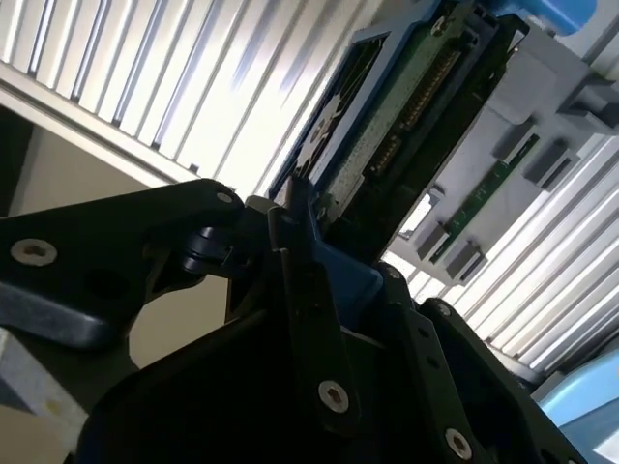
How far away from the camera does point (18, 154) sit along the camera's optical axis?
4.182 feet

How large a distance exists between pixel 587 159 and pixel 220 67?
32.8 centimetres

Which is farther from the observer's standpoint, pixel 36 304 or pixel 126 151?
pixel 126 151

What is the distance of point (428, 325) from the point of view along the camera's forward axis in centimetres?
9.9

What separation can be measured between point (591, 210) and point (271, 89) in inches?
12.12

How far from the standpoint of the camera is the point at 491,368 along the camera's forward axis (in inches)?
3.76

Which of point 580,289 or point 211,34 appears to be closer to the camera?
point 211,34

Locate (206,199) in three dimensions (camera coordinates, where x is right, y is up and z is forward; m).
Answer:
(-0.028, 0.008, 0.107)

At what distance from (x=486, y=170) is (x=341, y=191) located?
24.4cm

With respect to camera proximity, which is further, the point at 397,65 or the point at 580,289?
the point at 580,289

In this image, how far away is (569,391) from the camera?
1.221 ft

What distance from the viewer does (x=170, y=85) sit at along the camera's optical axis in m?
0.34

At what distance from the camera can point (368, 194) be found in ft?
0.43

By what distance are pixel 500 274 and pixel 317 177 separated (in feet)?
0.97

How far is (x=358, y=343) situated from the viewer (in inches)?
3.60

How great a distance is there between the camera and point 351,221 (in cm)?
13.2

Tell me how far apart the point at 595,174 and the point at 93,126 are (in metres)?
0.46

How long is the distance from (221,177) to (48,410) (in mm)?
322

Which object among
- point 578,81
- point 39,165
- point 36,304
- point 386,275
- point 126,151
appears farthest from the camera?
point 39,165

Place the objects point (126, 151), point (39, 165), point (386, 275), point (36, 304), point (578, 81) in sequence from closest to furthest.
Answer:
1. point (36, 304)
2. point (386, 275)
3. point (578, 81)
4. point (126, 151)
5. point (39, 165)

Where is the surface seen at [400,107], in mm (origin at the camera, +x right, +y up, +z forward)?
(31, 41, 127)

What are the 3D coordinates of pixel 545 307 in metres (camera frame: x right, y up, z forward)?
(0.243, -0.079, 0.387)

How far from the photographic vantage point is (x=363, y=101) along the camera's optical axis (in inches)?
5.74
